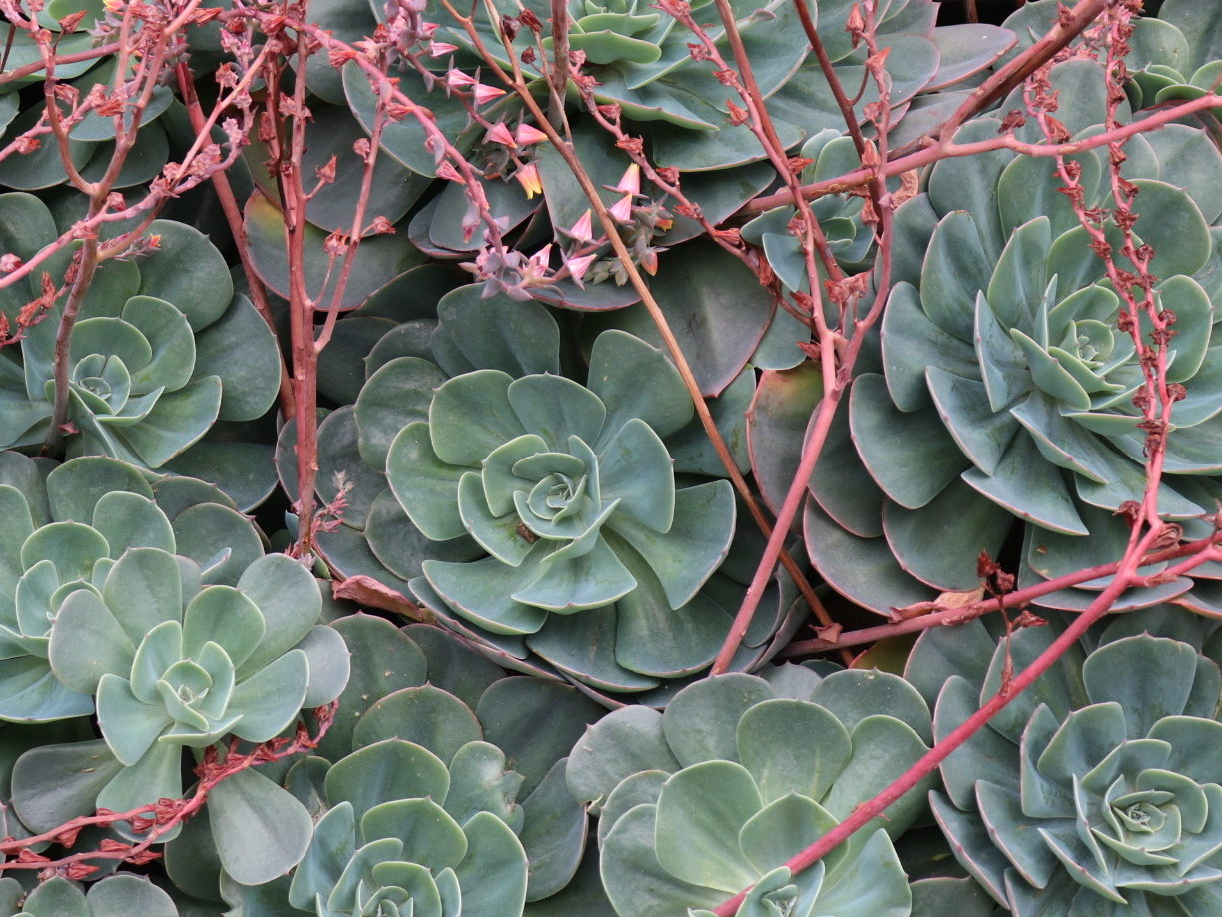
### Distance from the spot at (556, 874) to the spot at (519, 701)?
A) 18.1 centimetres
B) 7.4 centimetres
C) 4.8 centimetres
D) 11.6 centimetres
B)

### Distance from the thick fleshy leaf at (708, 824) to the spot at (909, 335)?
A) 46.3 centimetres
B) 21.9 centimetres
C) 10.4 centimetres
B)

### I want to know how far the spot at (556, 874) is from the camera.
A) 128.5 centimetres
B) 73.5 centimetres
B)

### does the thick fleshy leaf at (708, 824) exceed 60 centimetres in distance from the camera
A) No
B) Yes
B)

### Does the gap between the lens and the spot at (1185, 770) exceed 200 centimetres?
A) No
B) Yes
A)

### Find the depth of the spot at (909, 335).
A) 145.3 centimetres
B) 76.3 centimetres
B)

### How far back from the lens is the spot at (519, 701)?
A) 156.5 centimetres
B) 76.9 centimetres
B)

